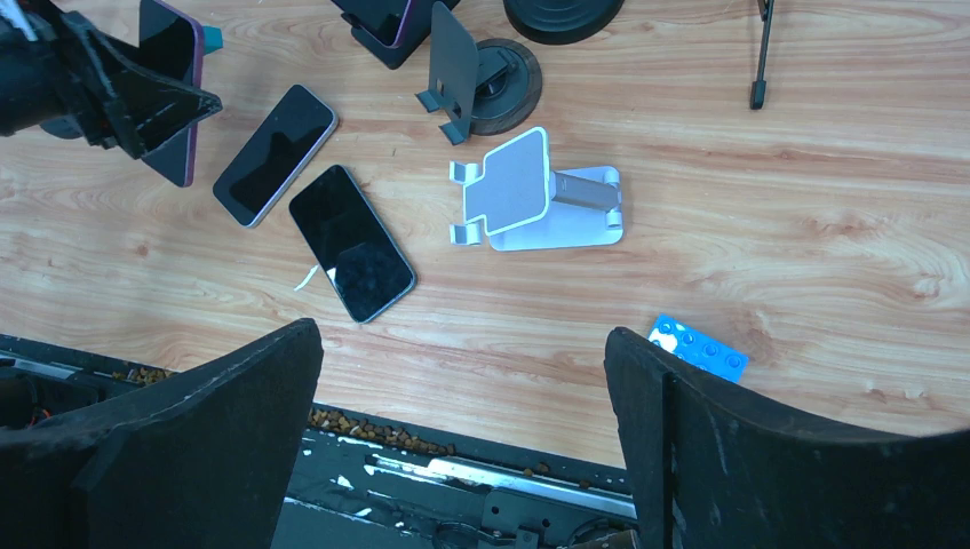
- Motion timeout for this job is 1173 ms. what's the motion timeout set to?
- 1173 ms
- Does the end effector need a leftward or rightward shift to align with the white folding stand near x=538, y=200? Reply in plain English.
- The side of the gripper that the white folding stand near x=538, y=200 is on is the right.
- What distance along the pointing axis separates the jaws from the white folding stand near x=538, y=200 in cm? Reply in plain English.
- The approach-axis offset between the TCP and the white folding stand near x=538, y=200 is 16.2 centimetres.
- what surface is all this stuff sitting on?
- a light wood-grain tabletop
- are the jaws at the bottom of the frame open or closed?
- open, wide gap between them
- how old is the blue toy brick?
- Can't tell the brick's age from a photo.
